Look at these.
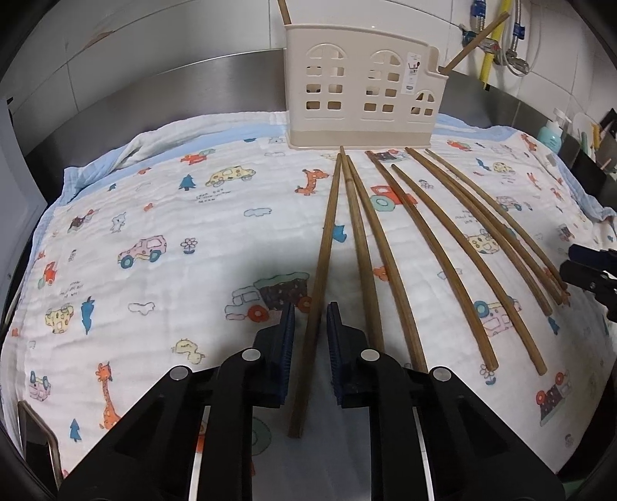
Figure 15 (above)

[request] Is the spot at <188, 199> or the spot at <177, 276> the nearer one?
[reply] The spot at <177, 276>.
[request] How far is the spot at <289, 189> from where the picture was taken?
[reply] 20.2 centimetres.
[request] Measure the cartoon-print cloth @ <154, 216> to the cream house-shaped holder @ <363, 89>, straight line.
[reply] 23.8 centimetres.
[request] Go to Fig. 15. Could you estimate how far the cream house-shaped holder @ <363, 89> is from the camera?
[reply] 20.0 centimetres.
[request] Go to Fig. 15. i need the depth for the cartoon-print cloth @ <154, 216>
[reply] 18.1 centimetres.
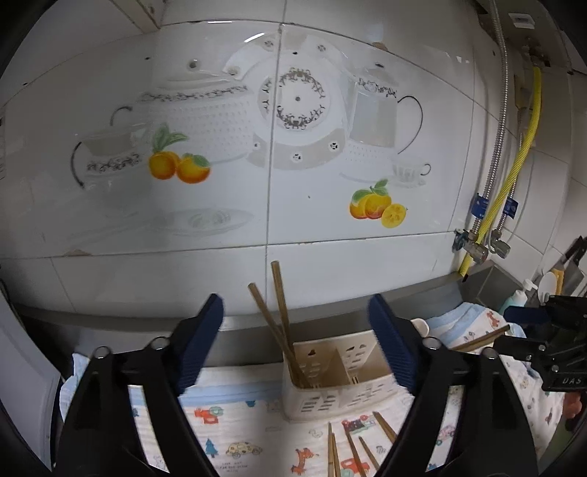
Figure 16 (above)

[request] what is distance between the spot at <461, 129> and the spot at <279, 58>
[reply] 29.8 centimetres.
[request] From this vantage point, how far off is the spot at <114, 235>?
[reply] 19.9 centimetres.
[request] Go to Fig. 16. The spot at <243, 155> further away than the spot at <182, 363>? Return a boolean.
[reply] True
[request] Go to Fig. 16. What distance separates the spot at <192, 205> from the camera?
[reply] 21.6 centimetres.
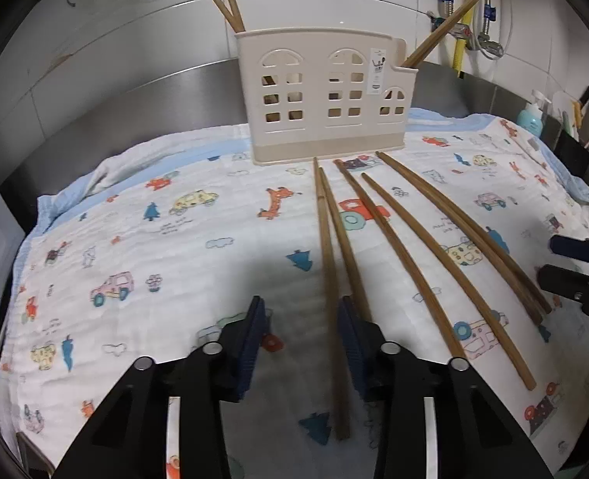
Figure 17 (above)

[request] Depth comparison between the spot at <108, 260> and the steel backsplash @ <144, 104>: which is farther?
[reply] The steel backsplash @ <144, 104>.
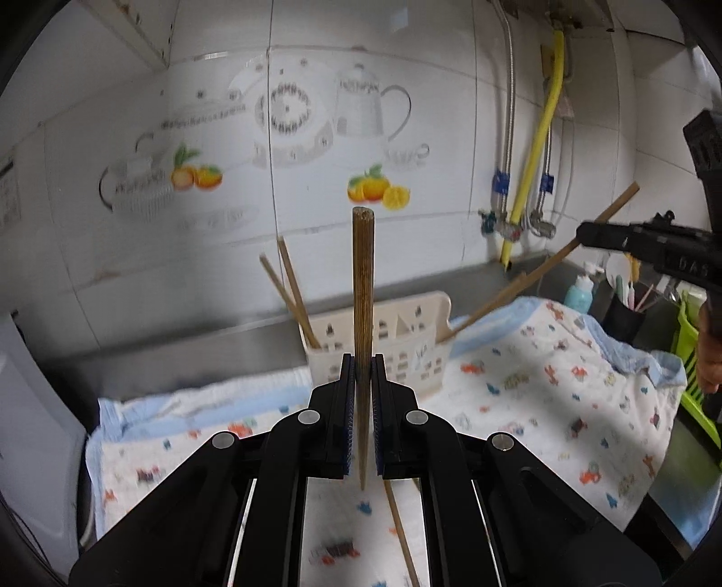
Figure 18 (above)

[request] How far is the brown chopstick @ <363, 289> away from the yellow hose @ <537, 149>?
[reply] 50.0 centimetres.
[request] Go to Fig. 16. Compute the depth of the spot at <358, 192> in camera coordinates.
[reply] 26.5 centimetres.
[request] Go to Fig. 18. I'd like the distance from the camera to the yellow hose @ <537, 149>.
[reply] 38.8 centimetres.
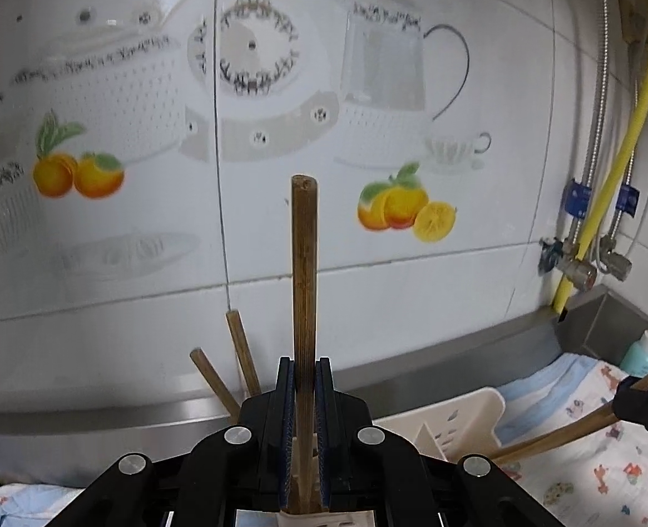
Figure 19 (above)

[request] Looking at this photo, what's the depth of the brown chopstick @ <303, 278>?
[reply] 10.3 centimetres.
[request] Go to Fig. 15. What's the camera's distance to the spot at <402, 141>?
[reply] 25.7 centimetres.
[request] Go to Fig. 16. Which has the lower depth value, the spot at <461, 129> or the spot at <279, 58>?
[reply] The spot at <279, 58>.
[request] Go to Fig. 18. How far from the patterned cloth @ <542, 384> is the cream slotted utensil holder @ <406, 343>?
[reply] 28.9 centimetres.
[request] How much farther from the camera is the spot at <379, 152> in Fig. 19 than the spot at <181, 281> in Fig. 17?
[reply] 8.7 centimetres.
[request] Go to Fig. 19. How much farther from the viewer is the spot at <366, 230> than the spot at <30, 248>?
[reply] 9.3 centimetres.
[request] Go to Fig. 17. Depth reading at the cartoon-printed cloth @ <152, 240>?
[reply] 18.1 centimetres.
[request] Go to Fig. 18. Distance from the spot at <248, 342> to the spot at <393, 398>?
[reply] 32.9 centimetres.
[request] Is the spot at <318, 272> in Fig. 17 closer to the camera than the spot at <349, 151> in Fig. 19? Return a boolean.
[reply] True
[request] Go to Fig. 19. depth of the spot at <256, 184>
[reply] 21.9 centimetres.
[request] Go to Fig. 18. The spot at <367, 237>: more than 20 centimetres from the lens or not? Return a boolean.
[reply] False
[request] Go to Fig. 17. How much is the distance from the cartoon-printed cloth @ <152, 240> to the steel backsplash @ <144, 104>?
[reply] 20.0 centimetres.
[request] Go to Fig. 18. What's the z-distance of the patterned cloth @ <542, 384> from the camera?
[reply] 38.8 centimetres.
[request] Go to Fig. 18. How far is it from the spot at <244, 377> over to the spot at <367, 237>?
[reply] 37.2 centimetres.
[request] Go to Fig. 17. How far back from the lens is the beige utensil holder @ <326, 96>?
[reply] 19.9 centimetres.
